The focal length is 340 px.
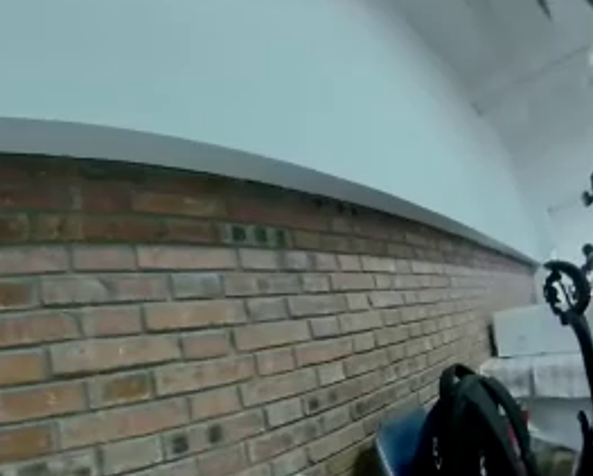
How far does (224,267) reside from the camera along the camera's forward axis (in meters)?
0.708

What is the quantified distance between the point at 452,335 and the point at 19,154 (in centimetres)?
167.9

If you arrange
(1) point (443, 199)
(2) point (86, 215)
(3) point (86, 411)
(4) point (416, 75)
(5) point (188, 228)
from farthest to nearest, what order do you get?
(4) point (416, 75) → (1) point (443, 199) → (5) point (188, 228) → (2) point (86, 215) → (3) point (86, 411)

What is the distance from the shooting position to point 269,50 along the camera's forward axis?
2.845 feet

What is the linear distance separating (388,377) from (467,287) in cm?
106.5

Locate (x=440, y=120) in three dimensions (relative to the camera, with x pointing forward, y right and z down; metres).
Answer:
(1.915, 0.774, -0.624)

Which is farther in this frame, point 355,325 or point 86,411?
point 355,325

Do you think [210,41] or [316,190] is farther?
[316,190]

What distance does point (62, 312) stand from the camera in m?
0.434

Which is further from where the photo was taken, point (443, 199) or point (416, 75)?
point (416, 75)

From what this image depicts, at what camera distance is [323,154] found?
33.61 inches

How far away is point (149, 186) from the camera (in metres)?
0.644

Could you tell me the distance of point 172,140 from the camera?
55.6 centimetres

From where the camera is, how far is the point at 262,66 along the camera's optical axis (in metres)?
0.813

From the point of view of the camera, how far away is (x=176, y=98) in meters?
0.578

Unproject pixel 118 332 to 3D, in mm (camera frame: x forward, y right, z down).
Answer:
(491, -287, 150)

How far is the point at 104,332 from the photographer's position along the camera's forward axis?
474 mm

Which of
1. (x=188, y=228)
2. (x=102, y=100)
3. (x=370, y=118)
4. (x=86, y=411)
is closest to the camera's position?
(x=86, y=411)

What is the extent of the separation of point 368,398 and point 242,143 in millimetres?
749

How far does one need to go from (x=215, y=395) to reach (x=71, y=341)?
294mm

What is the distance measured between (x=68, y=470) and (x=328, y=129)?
3.051 ft

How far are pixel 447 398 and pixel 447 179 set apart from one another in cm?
109.2

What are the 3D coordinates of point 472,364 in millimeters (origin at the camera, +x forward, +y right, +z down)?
(1671, 906, 568)
